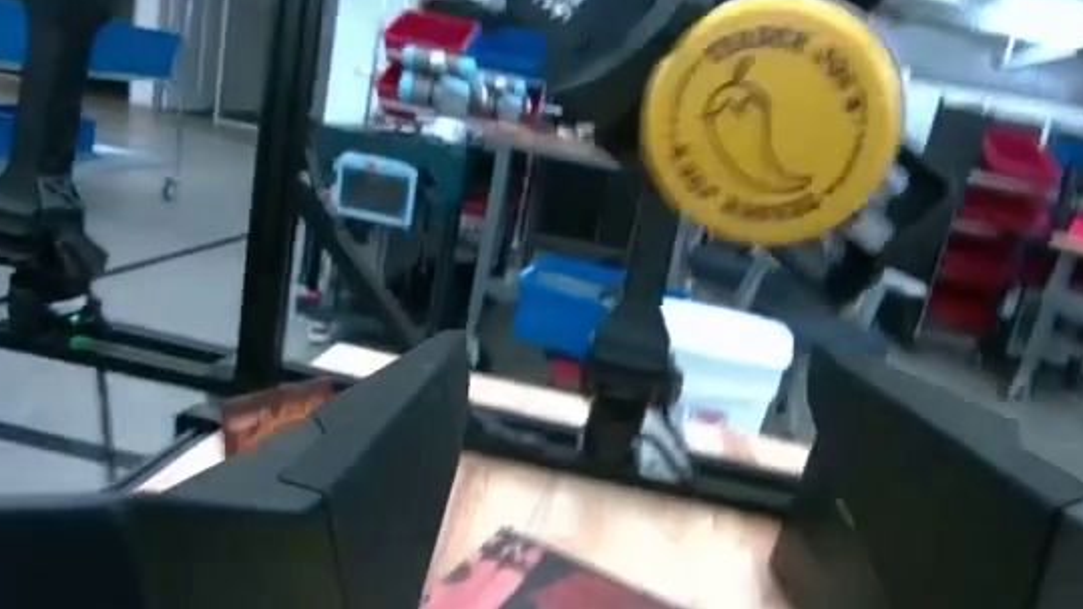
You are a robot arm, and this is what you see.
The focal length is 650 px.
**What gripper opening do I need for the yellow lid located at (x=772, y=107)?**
approximately 4.8 cm

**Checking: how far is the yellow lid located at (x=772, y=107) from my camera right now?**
approximately 12.2 cm

